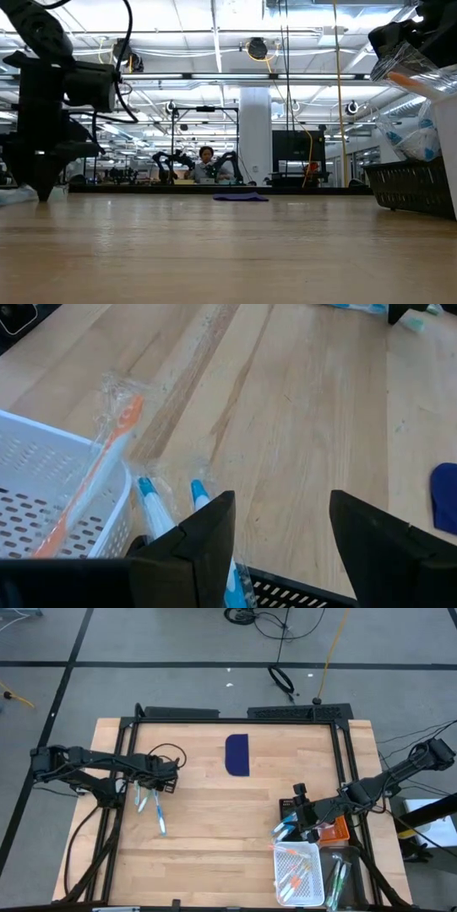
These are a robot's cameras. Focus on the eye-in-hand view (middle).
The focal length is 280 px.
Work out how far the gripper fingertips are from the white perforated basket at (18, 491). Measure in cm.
21.9
